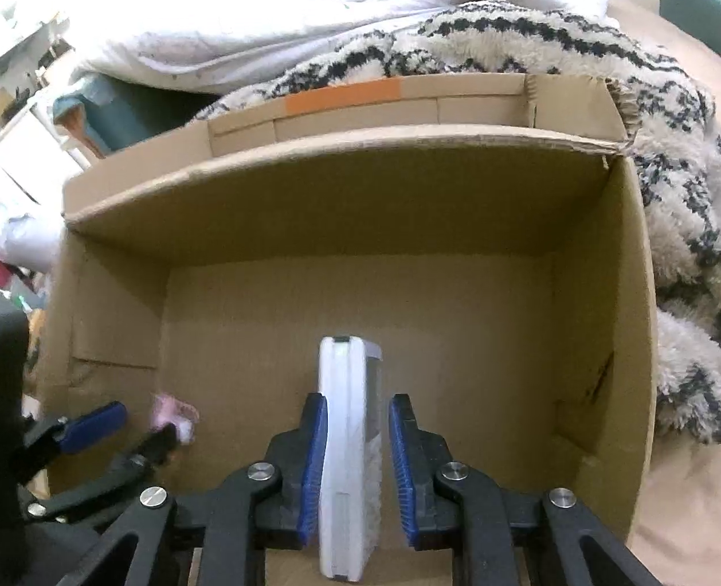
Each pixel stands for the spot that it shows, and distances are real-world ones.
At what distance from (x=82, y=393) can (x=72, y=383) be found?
0.43 inches

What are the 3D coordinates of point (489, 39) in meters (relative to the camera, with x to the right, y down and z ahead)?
(0.117, -0.235, 0.246)

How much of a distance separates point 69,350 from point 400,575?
0.234 m

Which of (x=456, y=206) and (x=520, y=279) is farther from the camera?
(x=520, y=279)

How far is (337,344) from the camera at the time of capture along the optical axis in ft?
0.516

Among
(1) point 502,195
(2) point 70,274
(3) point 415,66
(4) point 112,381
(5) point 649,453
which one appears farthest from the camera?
(3) point 415,66

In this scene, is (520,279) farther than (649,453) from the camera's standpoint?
Yes

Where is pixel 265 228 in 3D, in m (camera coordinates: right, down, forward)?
(-0.050, -0.034, 0.178)

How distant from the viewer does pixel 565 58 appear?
8.95 inches

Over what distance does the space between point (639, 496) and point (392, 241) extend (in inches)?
6.30

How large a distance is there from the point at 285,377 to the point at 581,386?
0.537 feet

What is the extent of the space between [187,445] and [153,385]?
2.19 inches

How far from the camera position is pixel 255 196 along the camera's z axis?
14.3cm

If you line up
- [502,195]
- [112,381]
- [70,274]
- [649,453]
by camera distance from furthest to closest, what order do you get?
[112,381], [70,274], [502,195], [649,453]

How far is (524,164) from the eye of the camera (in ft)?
0.336

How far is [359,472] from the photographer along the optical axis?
0.142 meters

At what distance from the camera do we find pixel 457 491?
6.2cm

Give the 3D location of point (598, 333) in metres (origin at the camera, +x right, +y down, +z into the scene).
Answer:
(0.090, 0.014, 0.111)

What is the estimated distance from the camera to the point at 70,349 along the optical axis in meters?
0.164

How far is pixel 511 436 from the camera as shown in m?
0.164

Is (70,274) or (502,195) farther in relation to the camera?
(70,274)

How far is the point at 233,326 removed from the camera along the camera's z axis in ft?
0.747

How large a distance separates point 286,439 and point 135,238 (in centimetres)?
17.5
